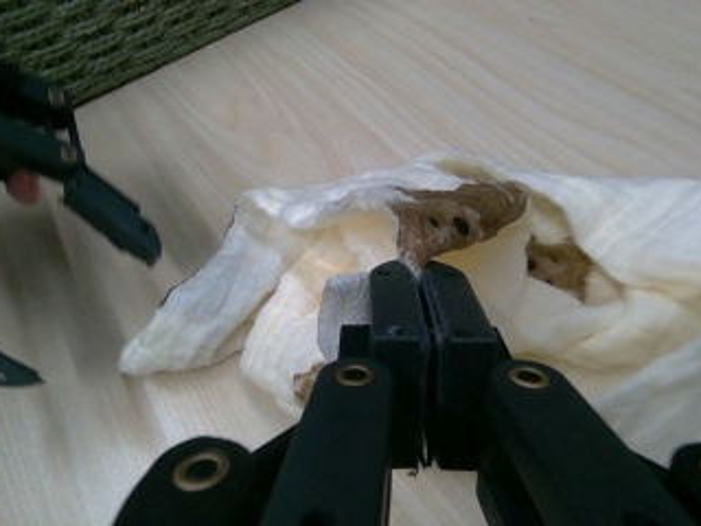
- Can you tell me whether pixel (25,77) or pixel (62,235) is closer to the camera? Reply in plain English.
- Pixel (25,77) is closer to the camera.
- Estimate the real-world distance between pixel (73,430) and pixel (653,237). Reply in plain English.
- It's about 22.6 centimeters.
- Find the distance between pixel (73,430) and the camera. Reply in plain English.
- About 18.5 centimeters from the camera.
- Compute the depth of pixel (25,421) in camera coordinates. Reply in plain English.
- Maybe 19.1 centimeters.
- Is pixel (603,209) in front of pixel (371,136), as seen from the camera? Reply YES or NO.
- YES
- Checking: how far is pixel (25,77) from pixel (25,421)? Reply in plain English.
- It comes to 13.1 centimeters.
- Work out how far pixel (653,237) is from the camera's viewpoint. Reply in plain English.
- Its depth is about 16.3 centimeters.
